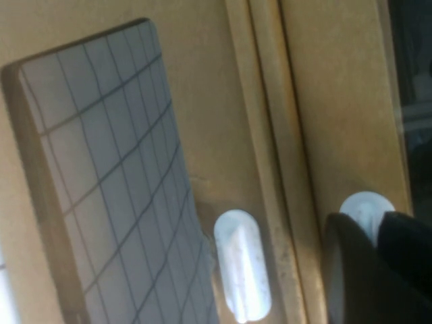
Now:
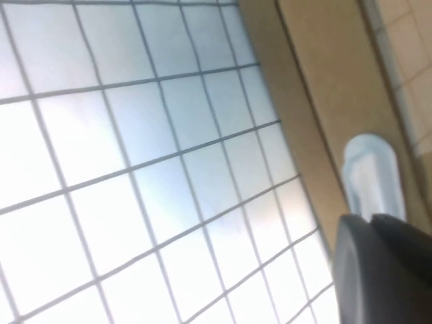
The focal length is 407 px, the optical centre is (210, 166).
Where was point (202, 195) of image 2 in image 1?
out of view
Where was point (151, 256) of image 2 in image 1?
out of view
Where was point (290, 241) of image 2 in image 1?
out of view
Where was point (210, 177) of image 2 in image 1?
out of view
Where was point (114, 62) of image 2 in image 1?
out of view
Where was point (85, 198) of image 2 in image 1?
out of view
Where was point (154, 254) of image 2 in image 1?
out of view
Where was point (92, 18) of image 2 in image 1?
out of view
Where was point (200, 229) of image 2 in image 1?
out of view
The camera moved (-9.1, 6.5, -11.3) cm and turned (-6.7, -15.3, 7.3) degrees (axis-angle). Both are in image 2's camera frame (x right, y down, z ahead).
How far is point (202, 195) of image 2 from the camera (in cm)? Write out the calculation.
Same point in image 1: out of view, so can't triangulate
Estimated depth ~ 27.9 cm
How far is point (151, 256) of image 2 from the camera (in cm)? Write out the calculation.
Same point in image 1: out of view, so can't triangulate
Estimated depth ~ 24.4 cm
